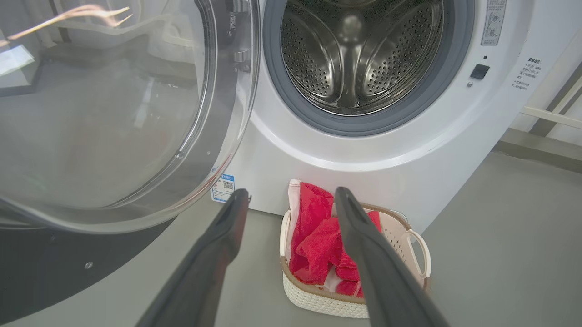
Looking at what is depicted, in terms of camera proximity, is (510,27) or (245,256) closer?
(510,27)

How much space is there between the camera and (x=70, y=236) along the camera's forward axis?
0.618 ft

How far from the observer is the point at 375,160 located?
1.594ft

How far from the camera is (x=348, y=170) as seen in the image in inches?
19.63

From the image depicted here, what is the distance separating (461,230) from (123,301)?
0.98m

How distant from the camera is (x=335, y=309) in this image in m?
0.44

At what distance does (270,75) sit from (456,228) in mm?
810

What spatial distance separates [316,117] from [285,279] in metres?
0.34

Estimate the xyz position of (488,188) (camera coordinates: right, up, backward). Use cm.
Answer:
(92.9, -6.9, -100.7)

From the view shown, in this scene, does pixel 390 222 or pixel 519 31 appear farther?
pixel 390 222

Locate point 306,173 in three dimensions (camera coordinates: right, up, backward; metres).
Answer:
(0.035, 0.001, -0.523)

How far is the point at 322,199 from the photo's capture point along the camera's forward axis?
1.659 ft

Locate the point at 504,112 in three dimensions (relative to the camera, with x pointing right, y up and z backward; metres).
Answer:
(0.356, 0.102, -0.352)

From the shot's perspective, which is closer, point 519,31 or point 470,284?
point 519,31

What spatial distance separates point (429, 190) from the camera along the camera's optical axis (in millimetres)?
467

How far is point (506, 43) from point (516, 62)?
3.3 cm

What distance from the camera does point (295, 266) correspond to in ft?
1.55

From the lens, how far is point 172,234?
52.4cm

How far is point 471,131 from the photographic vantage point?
38.9 centimetres

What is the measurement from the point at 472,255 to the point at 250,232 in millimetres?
704

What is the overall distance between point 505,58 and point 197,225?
68.9 cm
